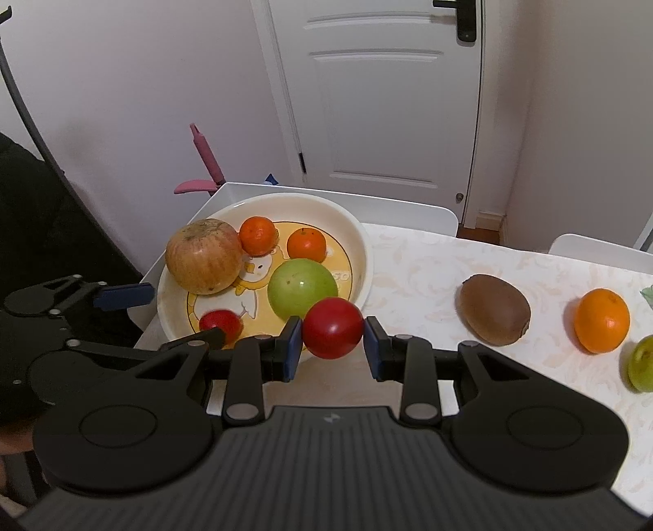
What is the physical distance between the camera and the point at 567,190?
537 millimetres

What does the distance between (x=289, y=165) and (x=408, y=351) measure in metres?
1.424

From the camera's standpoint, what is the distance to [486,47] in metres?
0.736

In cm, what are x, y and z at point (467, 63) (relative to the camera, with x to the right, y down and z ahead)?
(46.8, -63.4, 81.3)

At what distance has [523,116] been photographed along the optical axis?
0.857 m

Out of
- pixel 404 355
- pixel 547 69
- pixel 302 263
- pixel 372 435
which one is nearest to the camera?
pixel 372 435

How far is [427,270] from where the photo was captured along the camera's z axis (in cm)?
27.4

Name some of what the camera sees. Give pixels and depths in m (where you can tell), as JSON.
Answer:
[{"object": "fuzzy kiwi", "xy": [494, 309], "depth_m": 0.205}, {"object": "orange", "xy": [601, 320]}, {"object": "green fruit", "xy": [641, 363]}]

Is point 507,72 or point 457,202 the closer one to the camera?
point 507,72

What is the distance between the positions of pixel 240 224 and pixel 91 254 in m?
0.369

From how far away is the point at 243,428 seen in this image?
0.166ft

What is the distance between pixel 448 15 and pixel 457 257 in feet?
3.020

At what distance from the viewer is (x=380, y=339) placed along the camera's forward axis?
0.346 feet

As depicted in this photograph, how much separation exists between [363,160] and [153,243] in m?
0.917

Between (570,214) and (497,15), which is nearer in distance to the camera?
(570,214)

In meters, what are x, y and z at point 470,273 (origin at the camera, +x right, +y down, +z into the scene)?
(0.132, 0.021, 0.263)

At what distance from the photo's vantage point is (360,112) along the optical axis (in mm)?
1117

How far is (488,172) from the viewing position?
109.1 centimetres
